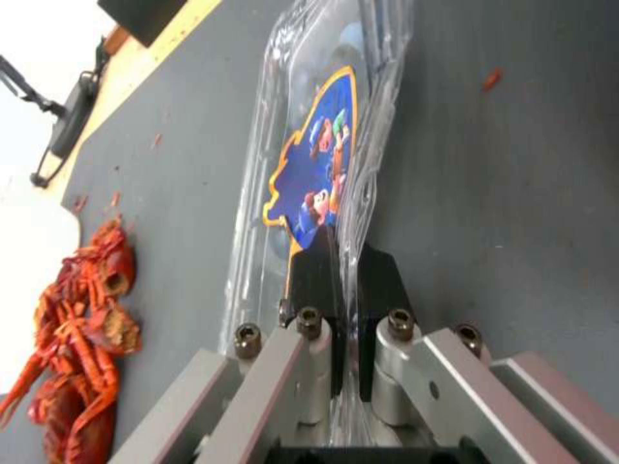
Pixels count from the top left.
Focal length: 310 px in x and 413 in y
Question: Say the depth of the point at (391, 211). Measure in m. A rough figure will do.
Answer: about 0.15 m

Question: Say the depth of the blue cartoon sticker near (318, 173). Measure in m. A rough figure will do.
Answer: about 0.15 m

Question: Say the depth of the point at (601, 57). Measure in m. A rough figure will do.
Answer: about 0.12 m

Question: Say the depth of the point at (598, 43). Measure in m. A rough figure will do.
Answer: about 0.12 m

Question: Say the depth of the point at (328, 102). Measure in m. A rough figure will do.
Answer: about 0.16 m

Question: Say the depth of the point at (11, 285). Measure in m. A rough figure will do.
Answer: about 0.33 m

